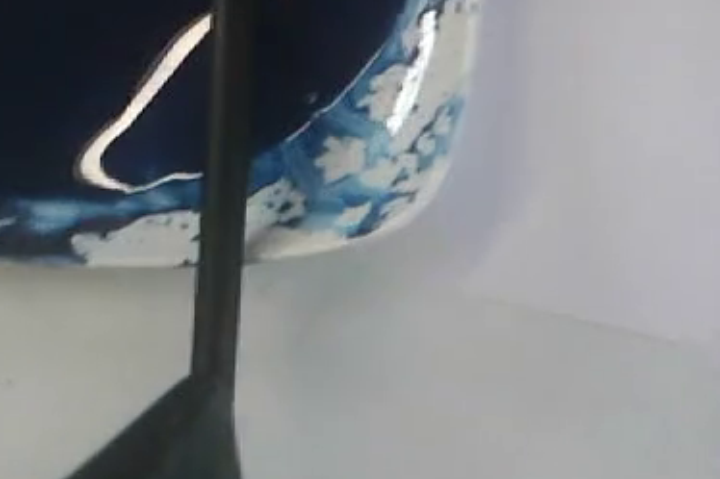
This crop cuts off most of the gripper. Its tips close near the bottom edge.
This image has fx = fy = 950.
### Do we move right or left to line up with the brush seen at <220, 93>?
left

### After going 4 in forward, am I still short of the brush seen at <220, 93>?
yes

